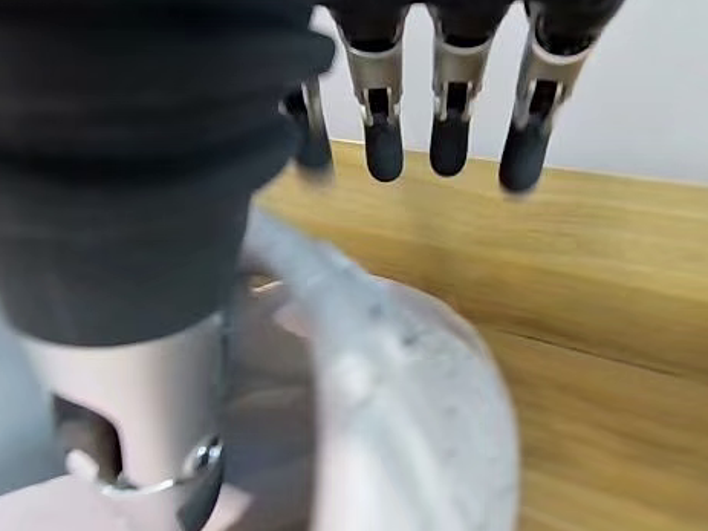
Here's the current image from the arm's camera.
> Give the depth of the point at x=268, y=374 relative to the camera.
16.6 centimeters
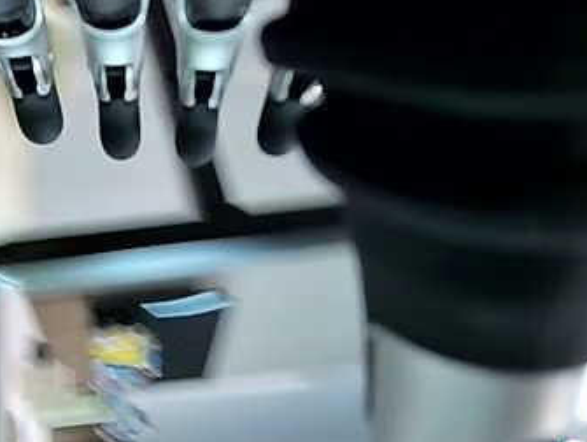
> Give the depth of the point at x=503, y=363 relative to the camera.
7.7 centimeters
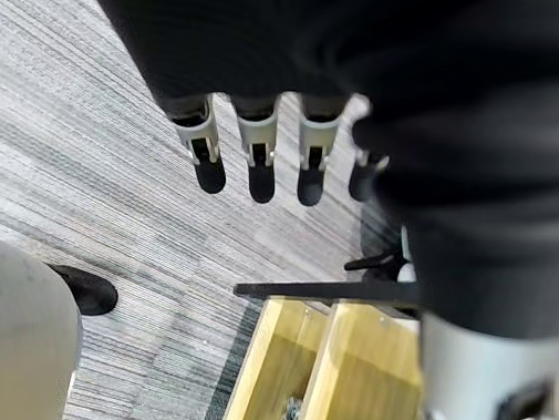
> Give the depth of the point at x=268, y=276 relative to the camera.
73.9 centimeters
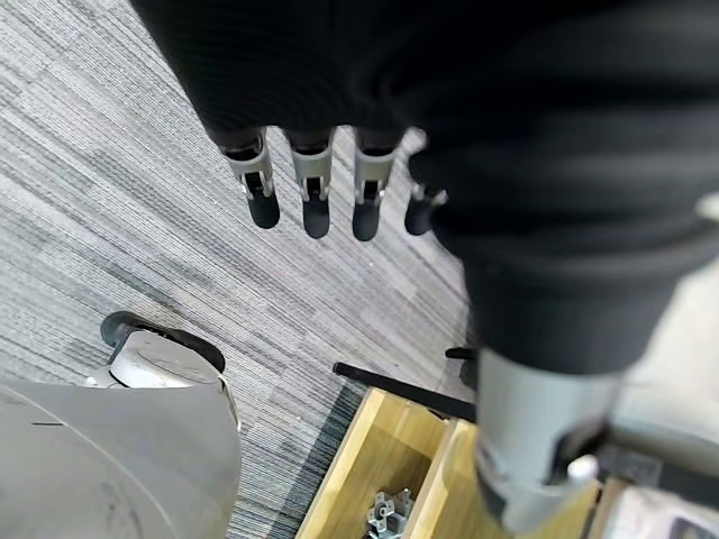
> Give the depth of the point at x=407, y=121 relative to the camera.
6.2 centimeters
